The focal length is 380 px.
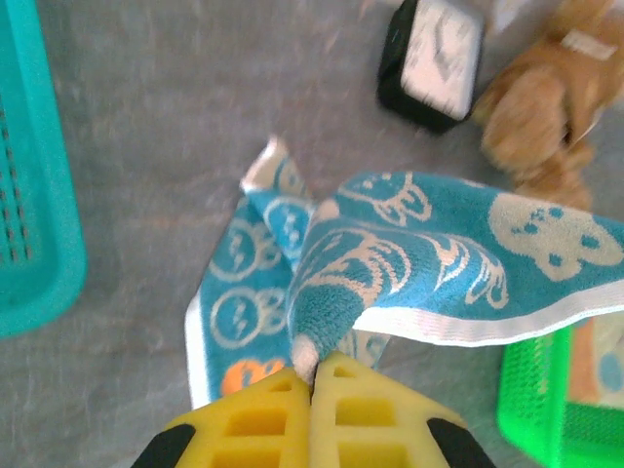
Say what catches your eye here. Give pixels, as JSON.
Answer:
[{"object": "towel", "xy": [429, 248]}]

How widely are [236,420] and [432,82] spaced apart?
42.3cm

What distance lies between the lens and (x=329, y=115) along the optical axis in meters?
0.394

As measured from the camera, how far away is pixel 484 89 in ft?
1.578

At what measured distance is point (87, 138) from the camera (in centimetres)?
30.9

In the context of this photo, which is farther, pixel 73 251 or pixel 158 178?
pixel 158 178

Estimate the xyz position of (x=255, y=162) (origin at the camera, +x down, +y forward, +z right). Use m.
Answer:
(-0.068, 0.358, -0.048)

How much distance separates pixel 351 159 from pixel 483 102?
17.9cm

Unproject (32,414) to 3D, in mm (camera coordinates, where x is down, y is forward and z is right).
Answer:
(130, 274, -198)

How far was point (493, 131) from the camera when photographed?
1.194 ft

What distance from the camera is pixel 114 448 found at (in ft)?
0.949

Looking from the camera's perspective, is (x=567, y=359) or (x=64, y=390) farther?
(x=567, y=359)

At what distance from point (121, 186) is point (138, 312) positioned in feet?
0.341

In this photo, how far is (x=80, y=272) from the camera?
209mm

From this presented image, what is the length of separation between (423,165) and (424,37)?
138 millimetres

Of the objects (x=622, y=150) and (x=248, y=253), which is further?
(x=622, y=150)

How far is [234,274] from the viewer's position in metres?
0.336

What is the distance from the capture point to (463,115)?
1.346 ft
